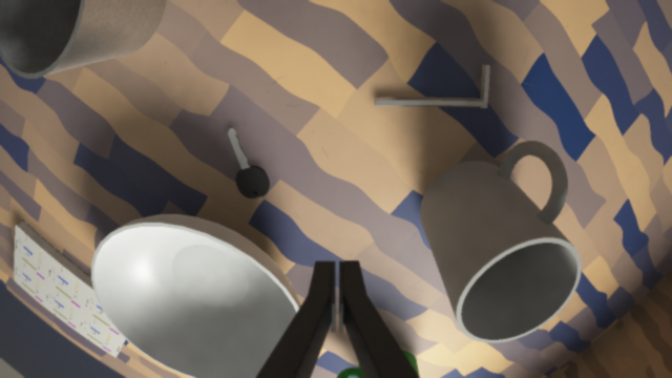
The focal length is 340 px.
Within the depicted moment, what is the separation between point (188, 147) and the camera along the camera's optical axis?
24.5 cm

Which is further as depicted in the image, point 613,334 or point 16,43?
point 613,334

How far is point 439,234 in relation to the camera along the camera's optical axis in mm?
215

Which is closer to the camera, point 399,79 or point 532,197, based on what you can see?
point 399,79

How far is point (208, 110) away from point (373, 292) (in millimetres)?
213

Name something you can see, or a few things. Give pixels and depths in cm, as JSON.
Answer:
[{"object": "bowl", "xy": [193, 295], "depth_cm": 30.9}, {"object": "book", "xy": [62, 288], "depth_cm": 30.7}, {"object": "mug", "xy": [490, 228], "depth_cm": 17.4}, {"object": "hex key", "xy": [443, 101], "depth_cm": 22.2}]

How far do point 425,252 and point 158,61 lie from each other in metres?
0.266

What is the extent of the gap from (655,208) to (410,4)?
0.353 metres

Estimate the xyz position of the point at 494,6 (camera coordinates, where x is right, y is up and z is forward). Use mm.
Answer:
(110, 127, 196)

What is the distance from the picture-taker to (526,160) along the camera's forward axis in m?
0.246

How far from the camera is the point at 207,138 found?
242 millimetres

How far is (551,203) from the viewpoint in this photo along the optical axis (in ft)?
0.530

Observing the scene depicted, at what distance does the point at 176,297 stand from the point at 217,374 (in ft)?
0.290

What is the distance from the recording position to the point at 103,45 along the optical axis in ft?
0.510

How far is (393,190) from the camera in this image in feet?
0.851

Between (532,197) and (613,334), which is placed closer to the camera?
(532,197)

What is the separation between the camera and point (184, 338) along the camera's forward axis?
307 millimetres

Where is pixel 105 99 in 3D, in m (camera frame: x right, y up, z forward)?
(-0.186, 0.073, 0.226)
